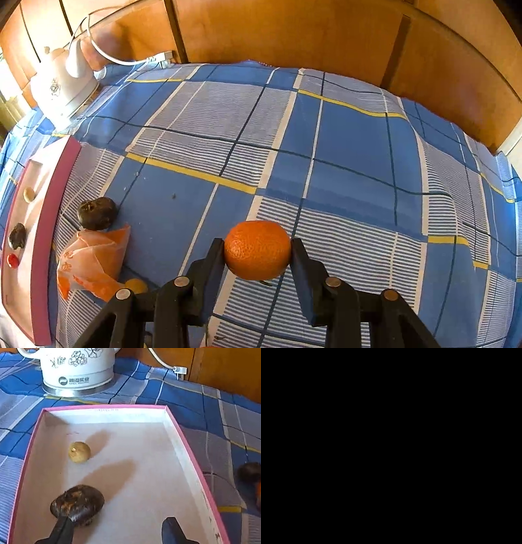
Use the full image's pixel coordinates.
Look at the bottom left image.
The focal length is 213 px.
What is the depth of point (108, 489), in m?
0.232
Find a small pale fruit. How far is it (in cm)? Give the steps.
Pixel: (79, 451)
Opposite edges: (79, 441), (79, 463)
Apparent size = 463 - 441 = 22 px
True size ≈ 2.6 cm
Depth = focal length × true size / apparent size = 213 × 2.6 / 22 = 25.2 cm
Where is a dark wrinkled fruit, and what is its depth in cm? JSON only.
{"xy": [78, 502], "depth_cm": 18.1}
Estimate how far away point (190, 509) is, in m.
0.217
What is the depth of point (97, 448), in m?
0.277
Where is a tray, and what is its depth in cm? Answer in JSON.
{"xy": [184, 448], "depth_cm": 25.0}
